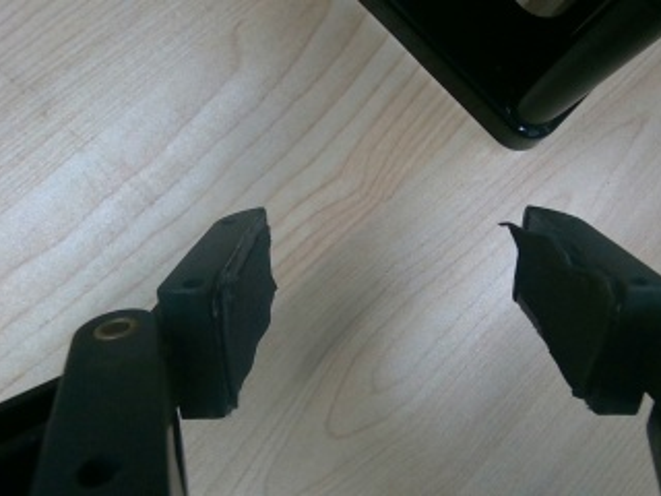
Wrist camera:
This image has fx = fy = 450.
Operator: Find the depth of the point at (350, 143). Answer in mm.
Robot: 166 mm
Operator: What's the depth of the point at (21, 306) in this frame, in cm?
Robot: 15.5 cm
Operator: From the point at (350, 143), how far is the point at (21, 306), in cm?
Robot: 12.4 cm
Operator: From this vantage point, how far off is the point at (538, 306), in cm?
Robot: 9.6 cm
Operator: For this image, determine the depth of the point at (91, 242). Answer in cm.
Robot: 15.8 cm
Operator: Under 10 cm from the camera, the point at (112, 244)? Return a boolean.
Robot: False
